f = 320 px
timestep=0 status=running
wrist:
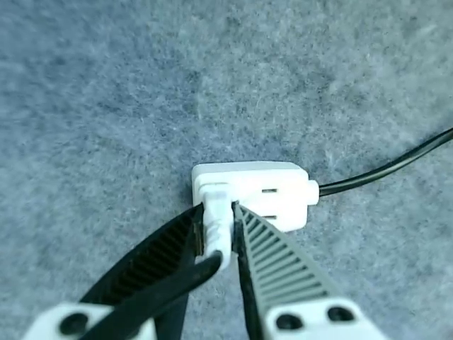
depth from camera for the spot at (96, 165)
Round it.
Close to 14 cm.
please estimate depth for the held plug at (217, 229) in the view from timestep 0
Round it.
It's 12 cm away.
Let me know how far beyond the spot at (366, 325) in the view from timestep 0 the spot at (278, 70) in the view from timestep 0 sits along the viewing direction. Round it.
7 cm.
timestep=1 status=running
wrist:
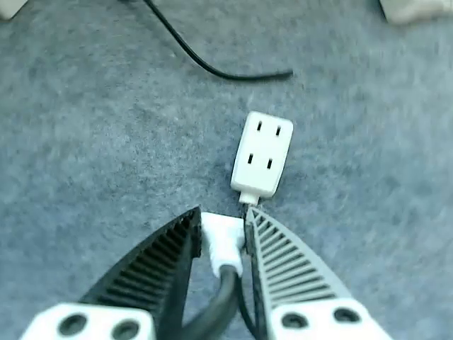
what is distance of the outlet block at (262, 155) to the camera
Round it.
The outlet block at (262, 155) sits about 20 cm away.
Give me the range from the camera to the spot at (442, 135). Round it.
Its depth is about 24 cm.
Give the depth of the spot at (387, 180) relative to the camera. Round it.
Maybe 22 cm.
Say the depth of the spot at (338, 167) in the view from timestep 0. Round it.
About 16 cm.
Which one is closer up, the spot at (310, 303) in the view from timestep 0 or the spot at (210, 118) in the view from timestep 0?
the spot at (310, 303) in the view from timestep 0
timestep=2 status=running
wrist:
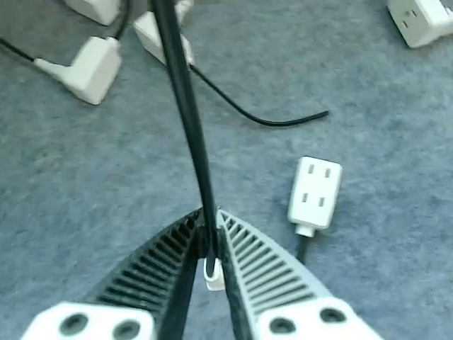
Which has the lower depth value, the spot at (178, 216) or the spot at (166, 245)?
The spot at (166, 245), I think.
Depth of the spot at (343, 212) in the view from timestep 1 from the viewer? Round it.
Around 22 cm.
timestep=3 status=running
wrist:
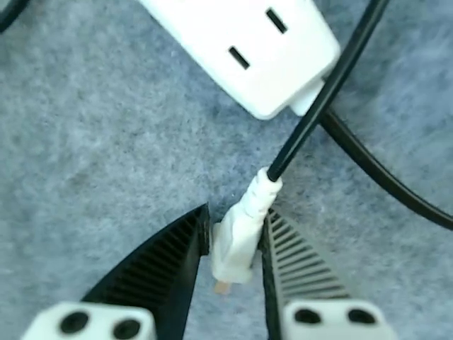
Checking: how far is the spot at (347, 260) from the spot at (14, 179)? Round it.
Somewhere around 14 cm.
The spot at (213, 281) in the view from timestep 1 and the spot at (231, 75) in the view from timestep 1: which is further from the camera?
That would be the spot at (231, 75) in the view from timestep 1.
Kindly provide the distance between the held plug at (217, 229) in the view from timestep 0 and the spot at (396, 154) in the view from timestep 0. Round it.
Estimated: 11 cm.
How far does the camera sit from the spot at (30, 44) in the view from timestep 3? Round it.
Looks like 11 cm.
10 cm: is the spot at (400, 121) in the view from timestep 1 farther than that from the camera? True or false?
True
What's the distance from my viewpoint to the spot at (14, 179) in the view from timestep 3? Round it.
Looks like 13 cm.
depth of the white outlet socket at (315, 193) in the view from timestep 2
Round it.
23 cm or so.
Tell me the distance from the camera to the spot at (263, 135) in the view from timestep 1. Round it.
20 cm.
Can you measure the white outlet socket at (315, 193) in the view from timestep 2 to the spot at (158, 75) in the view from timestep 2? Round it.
It's about 17 cm.
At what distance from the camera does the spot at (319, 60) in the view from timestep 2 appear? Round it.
Looks like 28 cm.
